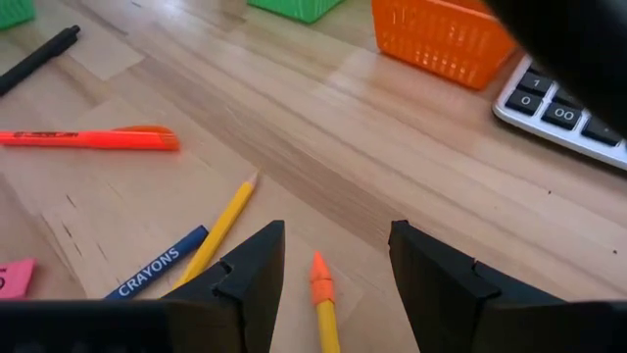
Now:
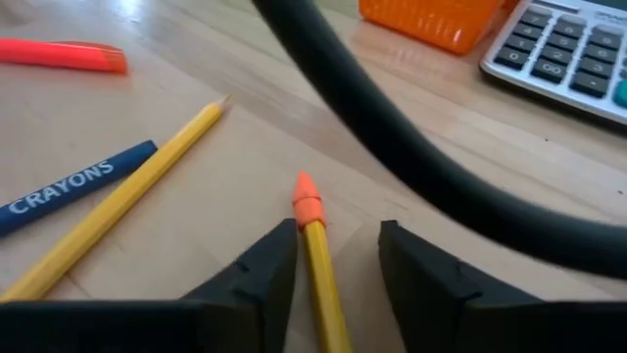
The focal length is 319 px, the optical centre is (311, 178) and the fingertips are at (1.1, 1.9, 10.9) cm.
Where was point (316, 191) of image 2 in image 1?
[328, 271]
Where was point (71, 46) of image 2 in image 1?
[134, 133]
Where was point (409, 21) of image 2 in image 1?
[424, 58]
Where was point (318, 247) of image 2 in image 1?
[327, 324]
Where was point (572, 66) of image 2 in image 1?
[585, 113]
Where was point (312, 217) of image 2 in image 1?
[323, 297]
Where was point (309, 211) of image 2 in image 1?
[321, 291]
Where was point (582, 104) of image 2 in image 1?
[592, 153]
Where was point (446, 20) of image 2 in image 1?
[459, 58]
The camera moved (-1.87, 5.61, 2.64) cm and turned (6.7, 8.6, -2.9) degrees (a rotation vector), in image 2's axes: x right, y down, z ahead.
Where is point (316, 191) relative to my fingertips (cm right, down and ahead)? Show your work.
Same point in image 1: (328, 271)
Lens distortion: small
Without the rotation = (328, 271) rotated by (-6.7, -8.6, 2.9) degrees = (274, 313)
Disparity in y = 313 - 191 = 122 px
Pixels from centre = 313 - 178 = 135 px
Depth = (focal length · move down - pixels from centre · move ahead) / disparity = (319 · 5.61 - 135 · 2.64) / 122 = (1789.59 - 356.4) / 122 = 1433.19 / 122 = 11.7 cm
Right of the camera = (x - centre x) · depth / focal length = (316 - 311) · 11.7 / 319 = 0.2 cm
Down from the camera = (y - centre y) · depth / focal length = (191 - 178) · 11.7 / 319 = 0.5 cm
From the fingertips = (right, down, depth) - fingertips = (0.2, 0.5, 11.7) - (1.1, 1.9, 10.9) = (-0.9, -1.4, 0.8) cm
Between the fingers? maybe
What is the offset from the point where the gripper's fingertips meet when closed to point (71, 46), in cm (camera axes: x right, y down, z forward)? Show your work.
Same point in image 1: (134, 133)
Lens distortion: small
Without the rotation = (134, 133) rotated by (-6.7, -8.6, 2.9) degrees = (70, 157)
Disparity in y = 157 - 46 = 111 px
Pixels from centre = 157 - 178 = -21 px
Depth = (focal length · move down - pixels from centre · move ahead) / disparity = (319 · 5.61 - (-21) · 2.64) / 111 = (1789.59 - (-55.44)) / 111 = 1845.03 / 111 = 16.6 cm
Right of the camera ≈ -12.6 cm
Down from the camera ≈ -7.0 cm
From the fingertips = (right, down, depth) - fingertips = (-12.6, -7.0, 16.6) - (1.1, 1.9, 10.9) = (-13.7, -8.9, 5.7) cm
Between the fingers? no
